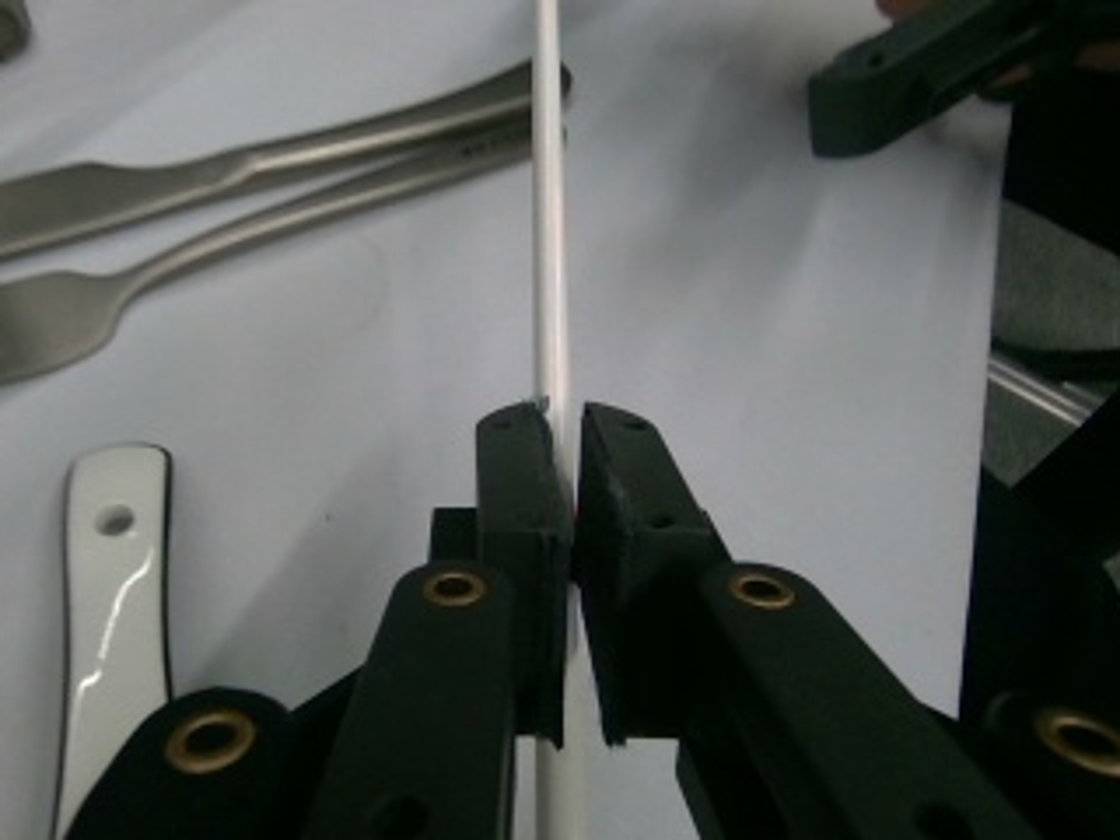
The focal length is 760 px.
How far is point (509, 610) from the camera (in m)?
0.07
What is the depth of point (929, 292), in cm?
22.5
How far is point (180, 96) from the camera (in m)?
0.20
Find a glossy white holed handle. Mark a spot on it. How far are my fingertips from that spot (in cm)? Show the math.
Where the fingertips would meet: pixel (558, 470), depth ≈ 11.4 cm
Glossy white holed handle: pixel (120, 477), depth ≈ 13.5 cm
Forward = object depth - fingertip depth = 13.5 - 11.4 = 2.1 cm
Right of the fingertips ≈ -7.6 cm
Down from the fingertips ≈ 0.3 cm
Straight-line distance = sqrt(forward^2 + right^2 + down^2) = sqrt(2.1^2 + (-7.6)^2 + 0.3^2) = 7.9 cm
